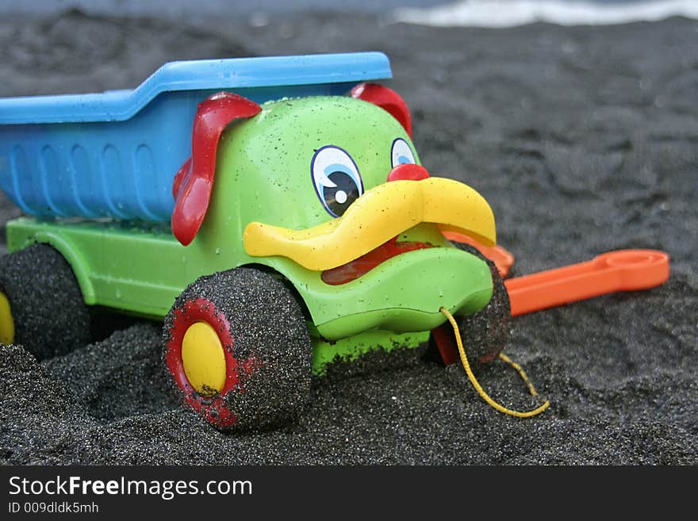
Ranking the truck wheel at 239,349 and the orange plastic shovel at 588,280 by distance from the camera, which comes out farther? The orange plastic shovel
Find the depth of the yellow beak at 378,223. 80.0 cm
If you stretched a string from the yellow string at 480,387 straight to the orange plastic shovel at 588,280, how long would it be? 23.3 cm
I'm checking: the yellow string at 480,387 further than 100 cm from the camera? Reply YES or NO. NO
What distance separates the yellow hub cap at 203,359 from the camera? 80.3 cm
